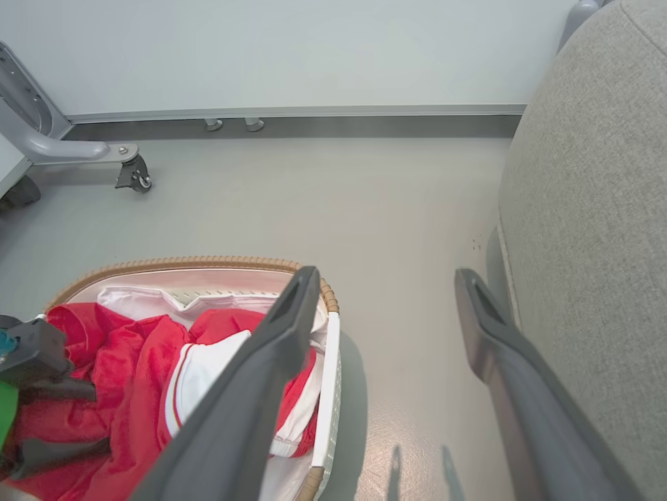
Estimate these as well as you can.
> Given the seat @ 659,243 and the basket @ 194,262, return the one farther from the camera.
basket
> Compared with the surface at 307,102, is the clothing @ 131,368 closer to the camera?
Yes
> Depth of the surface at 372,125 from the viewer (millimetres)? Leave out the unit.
686
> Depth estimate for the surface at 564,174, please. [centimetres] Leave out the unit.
21.3
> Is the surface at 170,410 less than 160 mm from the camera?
No
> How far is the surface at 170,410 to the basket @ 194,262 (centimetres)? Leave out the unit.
13.9
